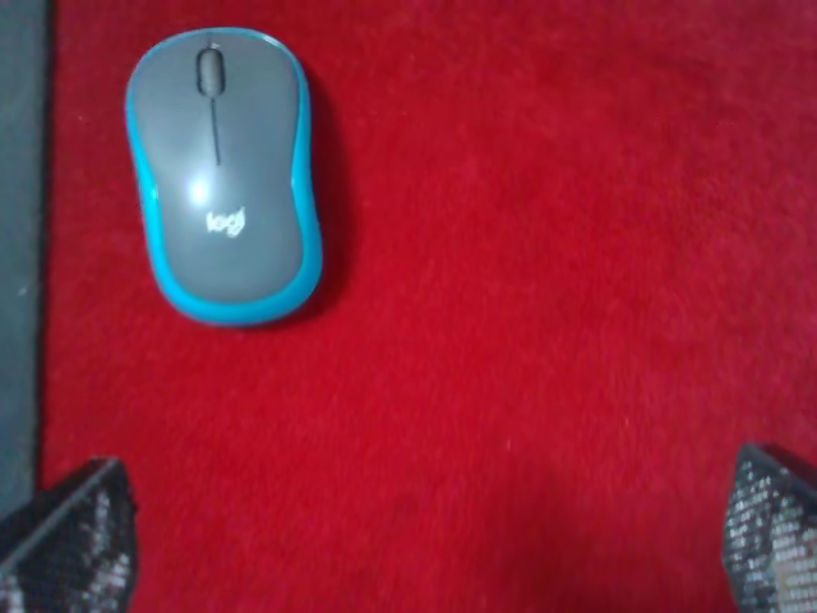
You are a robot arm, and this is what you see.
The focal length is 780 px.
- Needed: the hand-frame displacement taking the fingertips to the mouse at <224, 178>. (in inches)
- 2.2 in to the left, 0.7 in up, 5.5 in forward
